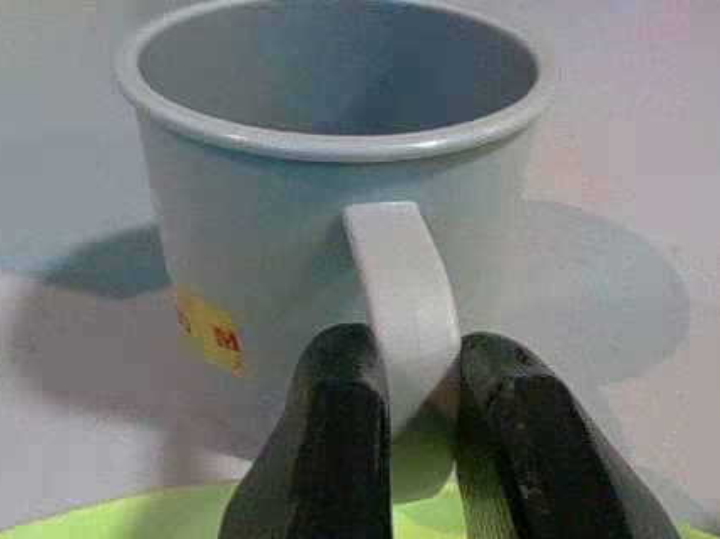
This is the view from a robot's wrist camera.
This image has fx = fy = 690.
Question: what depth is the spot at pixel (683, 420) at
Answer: 6.2 in

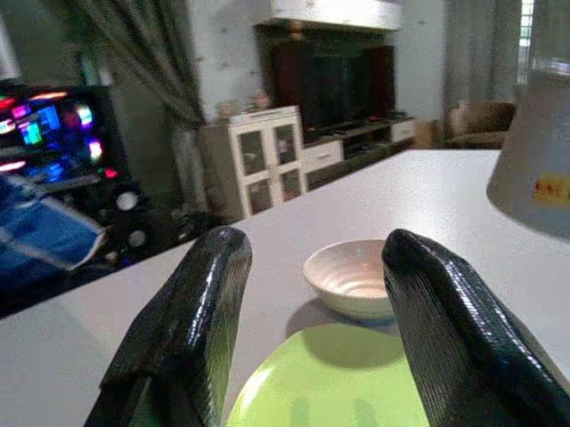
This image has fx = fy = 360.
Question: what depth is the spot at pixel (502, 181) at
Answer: 8.7 in

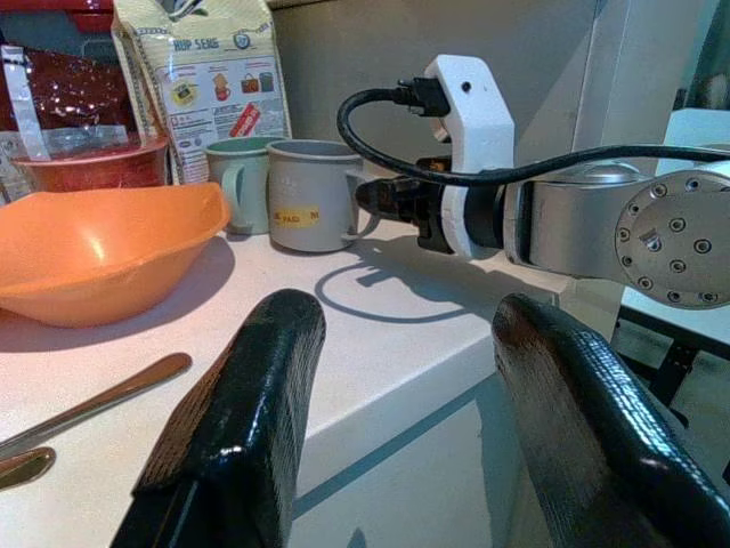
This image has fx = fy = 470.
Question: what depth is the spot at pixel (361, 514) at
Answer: 11.0 in

